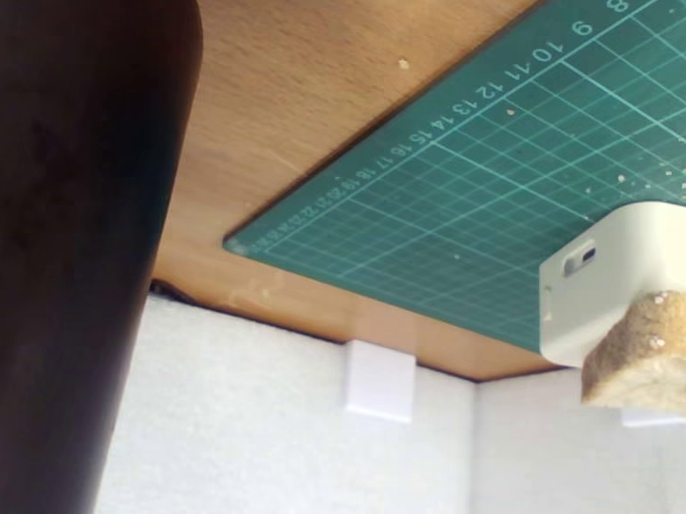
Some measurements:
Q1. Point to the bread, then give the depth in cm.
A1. [674, 353], 28.2 cm

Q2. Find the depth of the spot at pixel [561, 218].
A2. In camera coordinates, the spot at pixel [561, 218] has a depth of 36.0 cm.

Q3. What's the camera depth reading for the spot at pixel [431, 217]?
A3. From the lens, the spot at pixel [431, 217] is about 37.9 cm away.

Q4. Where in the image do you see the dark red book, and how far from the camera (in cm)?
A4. I can't find the dark red book in this picture.

